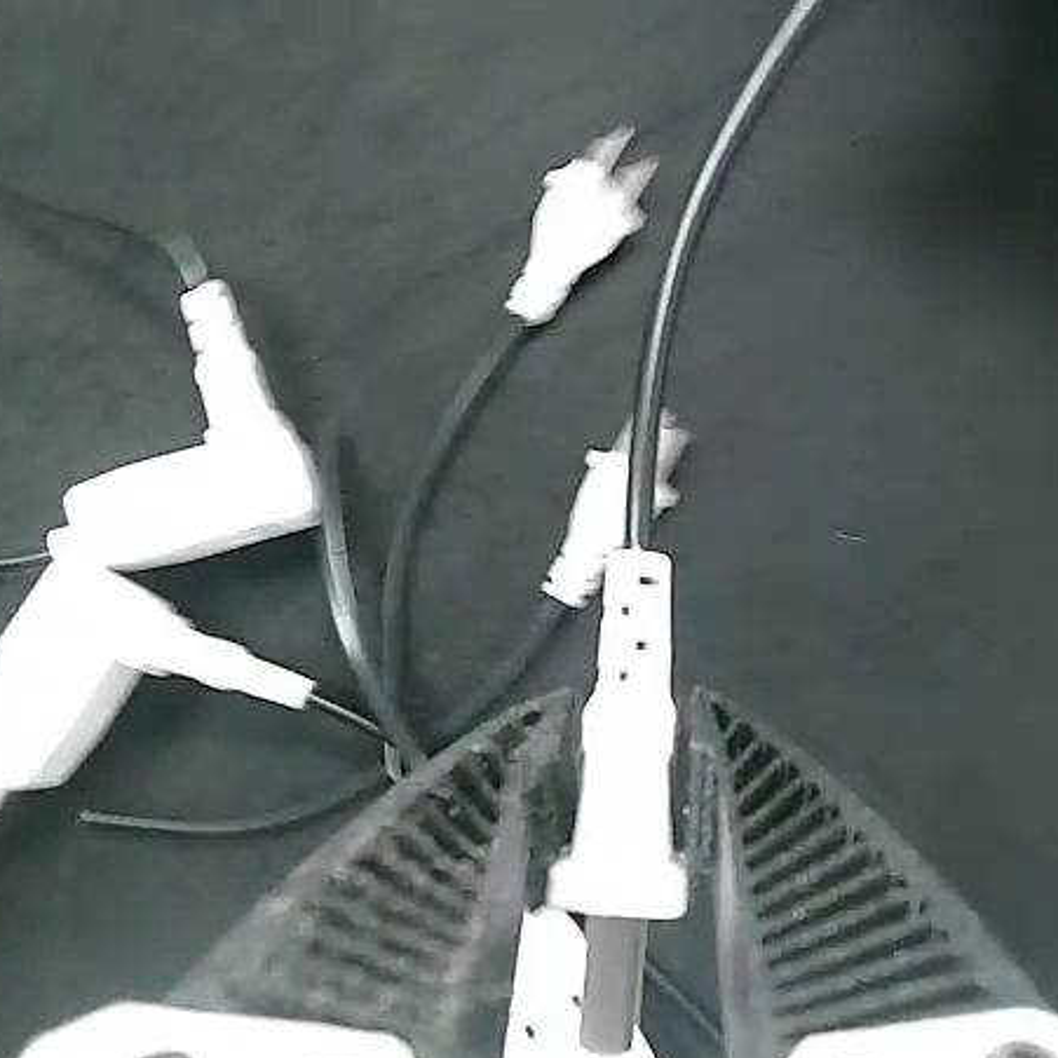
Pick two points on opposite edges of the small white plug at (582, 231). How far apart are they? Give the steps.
Actual span ~ 2.3 cm
Opposite edges: (544, 194), (606, 255)
Apparent span = sqrt((606 - 544)**2 + (255 - 194)**2) = 87 px
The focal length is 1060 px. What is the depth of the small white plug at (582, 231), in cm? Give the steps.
Distance from the camera = focal length * actual span / apparent span = 1060 * 2.3 / 87 = 28.0 cm
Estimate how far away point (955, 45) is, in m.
0.312
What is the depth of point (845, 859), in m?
0.097
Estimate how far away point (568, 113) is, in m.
0.291
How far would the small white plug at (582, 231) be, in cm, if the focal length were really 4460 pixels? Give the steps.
Distance from the camera = focal length * actual span / apparent span = 4460 * 2.3 / 87 = 117.9 cm
